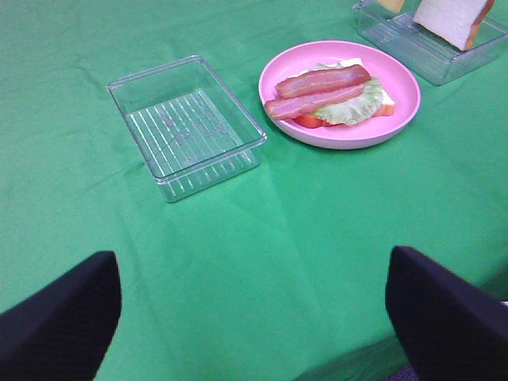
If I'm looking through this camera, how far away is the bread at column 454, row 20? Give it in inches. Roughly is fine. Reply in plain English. The camera sees the bread at column 454, row 20 at a depth of 24 in.
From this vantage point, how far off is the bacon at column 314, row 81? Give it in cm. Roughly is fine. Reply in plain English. The distance from the camera to the bacon at column 314, row 81 is 52 cm.
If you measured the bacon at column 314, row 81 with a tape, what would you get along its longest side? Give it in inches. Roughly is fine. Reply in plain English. The estimate for the length of the bacon at column 314, row 81 is 5 in.
